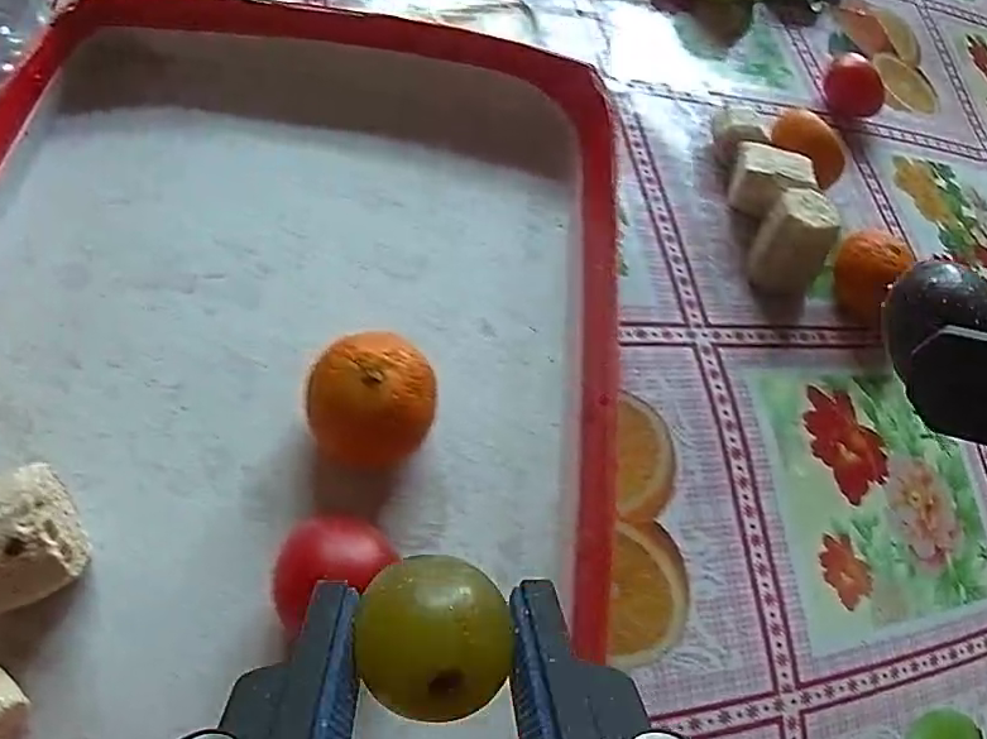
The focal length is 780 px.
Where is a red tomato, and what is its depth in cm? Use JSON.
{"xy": [325, 561], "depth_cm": 17.3}
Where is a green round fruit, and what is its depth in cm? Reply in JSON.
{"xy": [435, 639], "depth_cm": 10.6}
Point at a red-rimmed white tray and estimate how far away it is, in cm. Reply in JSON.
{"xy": [603, 283], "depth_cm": 22.4}
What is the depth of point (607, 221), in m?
0.23
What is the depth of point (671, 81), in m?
0.31
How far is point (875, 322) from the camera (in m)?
0.27
